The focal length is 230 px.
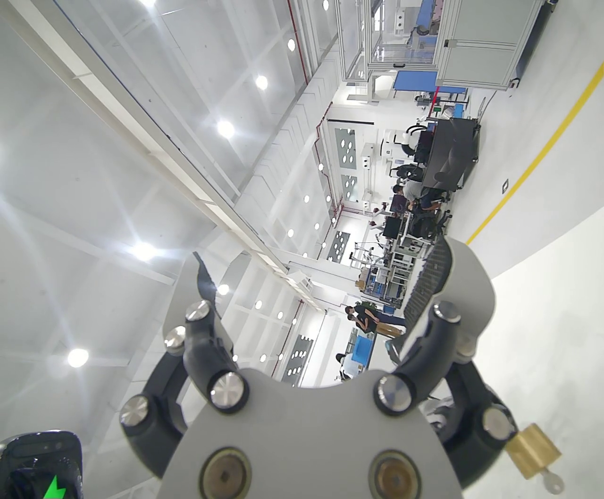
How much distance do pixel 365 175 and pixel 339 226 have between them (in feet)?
6.923

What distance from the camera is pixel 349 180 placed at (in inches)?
341.87

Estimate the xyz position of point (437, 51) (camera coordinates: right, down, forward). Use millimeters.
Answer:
(1397, -2031, 2289)

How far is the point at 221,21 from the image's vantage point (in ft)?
14.827

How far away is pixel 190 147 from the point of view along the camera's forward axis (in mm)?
4858

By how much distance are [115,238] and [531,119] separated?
6.246 meters

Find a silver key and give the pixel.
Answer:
(551, 482)

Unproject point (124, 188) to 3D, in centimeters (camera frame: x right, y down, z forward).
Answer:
(-348.3, -100.9, 410.1)

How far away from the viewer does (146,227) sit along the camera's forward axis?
4.549 m

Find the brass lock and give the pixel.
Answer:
[534,449]

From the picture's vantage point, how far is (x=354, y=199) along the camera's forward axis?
8781 mm

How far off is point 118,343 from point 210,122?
517.6 centimetres

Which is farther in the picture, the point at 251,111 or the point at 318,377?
the point at 318,377

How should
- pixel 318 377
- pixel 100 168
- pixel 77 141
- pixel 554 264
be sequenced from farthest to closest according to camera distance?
pixel 318 377 > pixel 100 168 > pixel 77 141 > pixel 554 264

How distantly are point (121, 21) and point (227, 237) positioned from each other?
4346mm

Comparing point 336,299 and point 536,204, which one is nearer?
point 536,204

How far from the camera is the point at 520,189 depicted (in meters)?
1.937

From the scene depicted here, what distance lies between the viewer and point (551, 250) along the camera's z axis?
14.94 inches

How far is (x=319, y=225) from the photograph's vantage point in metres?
9.007
